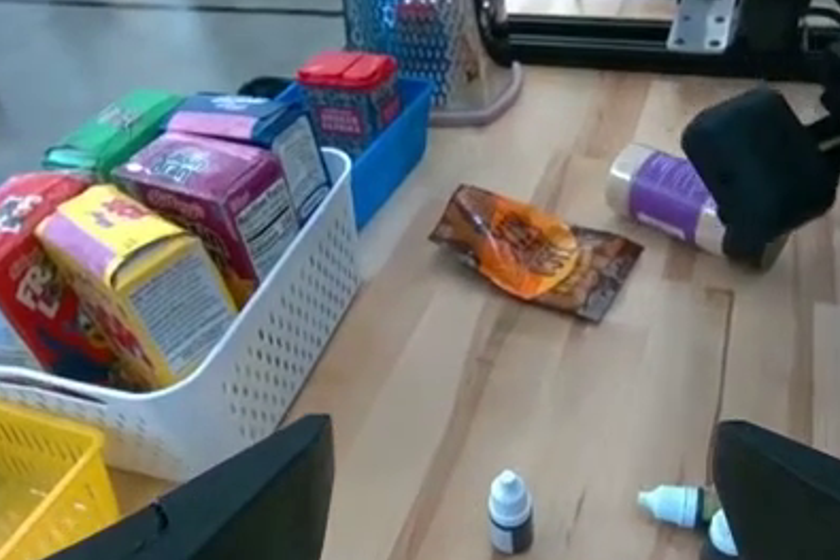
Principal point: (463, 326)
Where does the orange-brown packet lie, in centimetres, relative to the point between the gripper's closed fingertips? Use camera axes x right, y down, z forward.
(4.7, -5.9, 32.3)
